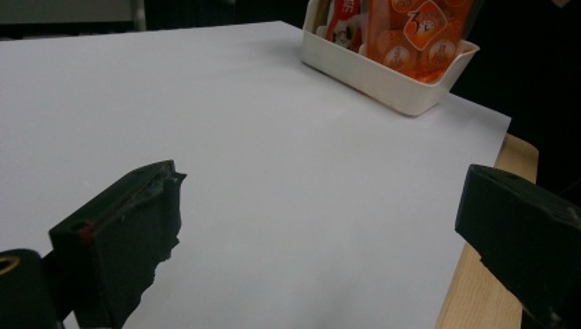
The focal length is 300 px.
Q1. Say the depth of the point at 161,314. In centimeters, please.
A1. ~14.9 cm

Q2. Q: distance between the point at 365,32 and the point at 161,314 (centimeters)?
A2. ~40.6 cm

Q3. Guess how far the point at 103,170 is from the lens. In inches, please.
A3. ~8.5 in

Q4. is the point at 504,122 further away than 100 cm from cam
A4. nope

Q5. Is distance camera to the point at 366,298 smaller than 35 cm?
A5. yep

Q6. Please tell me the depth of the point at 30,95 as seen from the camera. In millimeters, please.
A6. ~269 mm

